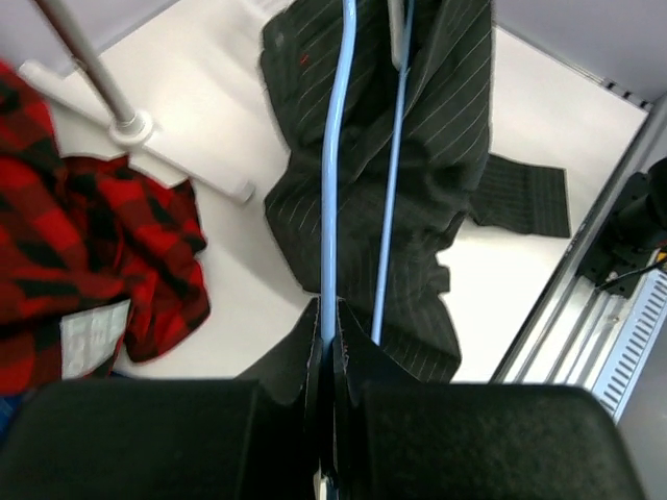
Could you estimate how far the shirt at [438, 135] is from the camera? Tell me briefly.
The depth of the shirt at [438, 135] is 289 mm.
I need to know which of the surface at [178, 365] and the surface at [365, 188] is farther from the camera. Use a full sentence.
Given the surface at [178, 365] and the surface at [365, 188], the farther one from the lens is the surface at [178, 365].
camera to the surface at [198, 16] distance pls
Use a full sentence.
In camera coordinates, the surface at [198, 16] has a depth of 647 mm.
what depth is the surface at [168, 263] at
Use a full sentence.
Along the camera's viewing axis, the surface at [168, 263] is 436 mm out.
Give me the depth of the surface at [571, 56]. Use a full sentence.
The surface at [571, 56] has a depth from the camera of 685 mm.
Based on this photo, what's the distance between the shirt at [438, 135] and the surface at [198, 16]? Use a full sentence.
From the shirt at [438, 135] to the surface at [198, 16] it is 551 mm.
So which is further, the surface at [621, 274] or the surface at [369, 146]? Use a full sentence.
Of the surface at [621, 274] and the surface at [369, 146], the one farther from the camera is the surface at [621, 274].
distance the surface at [369, 146] and the surface at [571, 56]
Use a full sentence.
The distance from the surface at [369, 146] to the surface at [571, 56] is 601 mm.
